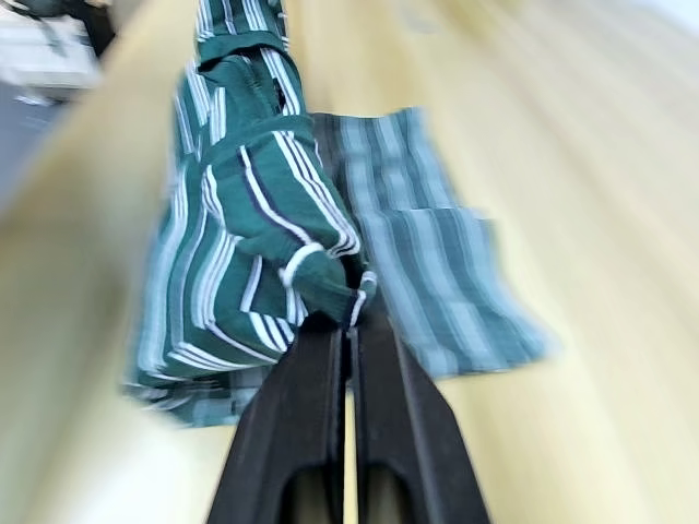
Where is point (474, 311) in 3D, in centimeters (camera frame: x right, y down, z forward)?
(8.4, 2.1, 22.7)

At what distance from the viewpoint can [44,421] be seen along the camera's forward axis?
0.17 metres

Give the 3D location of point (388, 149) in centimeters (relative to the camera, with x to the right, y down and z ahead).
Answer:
(3.6, -12.9, 32.3)

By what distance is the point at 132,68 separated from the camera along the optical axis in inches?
14.27

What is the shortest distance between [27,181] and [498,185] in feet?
1.29

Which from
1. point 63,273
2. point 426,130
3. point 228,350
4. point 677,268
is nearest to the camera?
point 228,350

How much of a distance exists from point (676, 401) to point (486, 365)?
126 millimetres

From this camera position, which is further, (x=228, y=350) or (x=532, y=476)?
(x=532, y=476)

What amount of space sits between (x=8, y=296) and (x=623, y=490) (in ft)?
1.22

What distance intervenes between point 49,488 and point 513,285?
0.29 metres

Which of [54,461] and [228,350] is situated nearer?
[228,350]

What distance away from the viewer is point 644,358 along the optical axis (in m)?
0.22

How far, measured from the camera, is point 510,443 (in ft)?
0.60

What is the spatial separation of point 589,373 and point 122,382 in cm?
27.8

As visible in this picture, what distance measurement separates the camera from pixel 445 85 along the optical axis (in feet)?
1.38

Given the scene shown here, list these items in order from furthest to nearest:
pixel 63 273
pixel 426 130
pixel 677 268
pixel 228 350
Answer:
pixel 426 130 > pixel 677 268 > pixel 63 273 > pixel 228 350

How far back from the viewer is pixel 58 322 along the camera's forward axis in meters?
0.20

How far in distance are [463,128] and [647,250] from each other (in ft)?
0.68

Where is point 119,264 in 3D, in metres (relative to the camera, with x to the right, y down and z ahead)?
(-0.155, -0.011, 0.222)

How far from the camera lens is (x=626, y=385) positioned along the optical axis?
211mm

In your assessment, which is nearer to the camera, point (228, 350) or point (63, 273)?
point (228, 350)

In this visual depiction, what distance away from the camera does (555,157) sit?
13.62 inches

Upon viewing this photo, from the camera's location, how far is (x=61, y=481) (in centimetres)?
15.2
